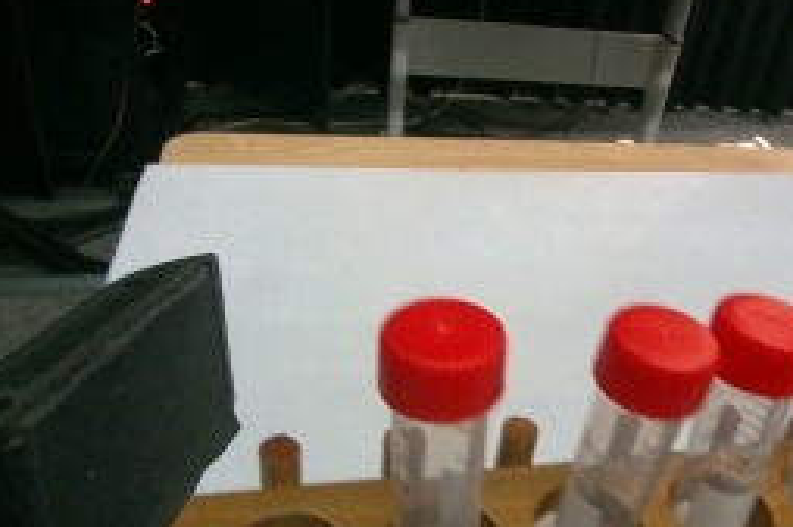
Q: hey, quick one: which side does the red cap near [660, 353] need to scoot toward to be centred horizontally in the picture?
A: Left
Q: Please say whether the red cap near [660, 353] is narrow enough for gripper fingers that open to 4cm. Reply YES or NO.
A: YES
